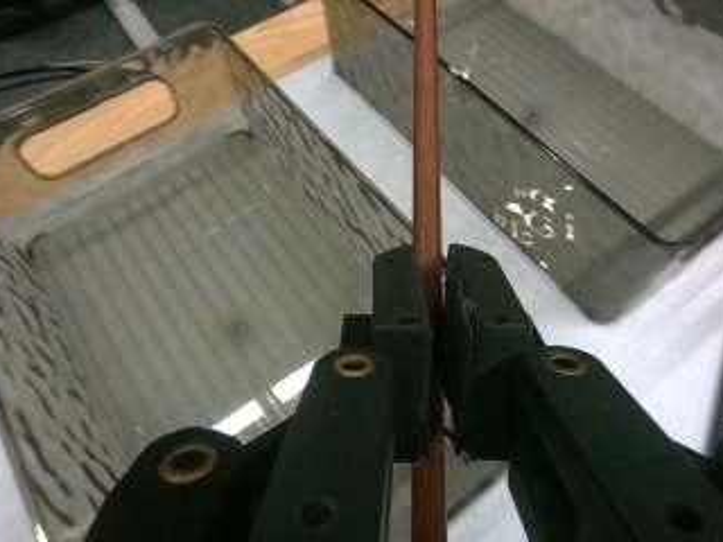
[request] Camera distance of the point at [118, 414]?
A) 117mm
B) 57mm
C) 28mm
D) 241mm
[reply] D)
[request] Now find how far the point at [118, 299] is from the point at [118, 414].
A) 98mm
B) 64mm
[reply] B)
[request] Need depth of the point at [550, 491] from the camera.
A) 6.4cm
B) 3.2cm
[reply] A)
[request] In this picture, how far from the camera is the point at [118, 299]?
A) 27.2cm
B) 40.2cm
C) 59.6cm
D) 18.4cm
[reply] A)
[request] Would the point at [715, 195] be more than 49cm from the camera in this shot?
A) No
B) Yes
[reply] A)
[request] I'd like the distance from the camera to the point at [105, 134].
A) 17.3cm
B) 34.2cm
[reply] B)
